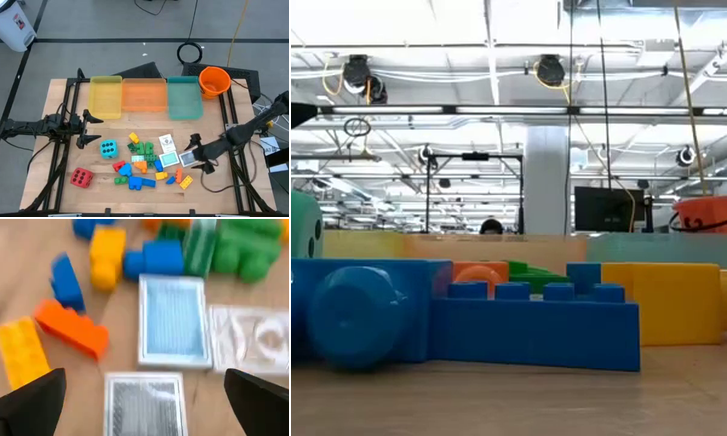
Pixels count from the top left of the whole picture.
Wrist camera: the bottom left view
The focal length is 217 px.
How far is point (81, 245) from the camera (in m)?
0.247
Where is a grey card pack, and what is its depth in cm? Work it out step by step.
Position in the image: (144, 414)
Endpoints: (104, 415), (185, 415)
Size in the image = 185 - 104 = 81 px
Physical size ≈ 7.1 cm
Distance = focal length × physical size / size in the image = 217 × 7.1 / 81 = 19.0 cm
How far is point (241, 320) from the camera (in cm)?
21.1
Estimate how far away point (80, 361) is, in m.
0.202
